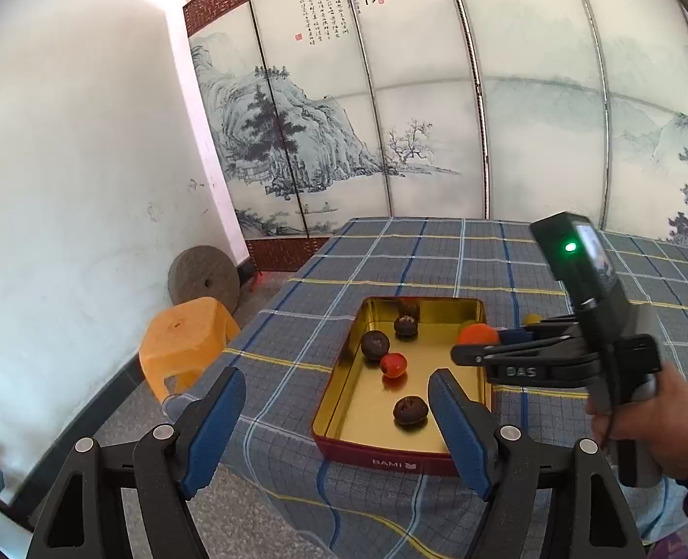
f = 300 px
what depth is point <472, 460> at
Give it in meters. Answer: Approx. 0.068 meters
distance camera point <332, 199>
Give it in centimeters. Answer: Approx. 147.2 centimeters
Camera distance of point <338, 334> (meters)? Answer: Approx. 0.451 meters
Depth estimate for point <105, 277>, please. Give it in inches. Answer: Approx. 43.4 inches
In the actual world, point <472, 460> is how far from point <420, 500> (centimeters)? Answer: Approx. 21.5 centimeters
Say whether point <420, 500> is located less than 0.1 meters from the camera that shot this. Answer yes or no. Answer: No
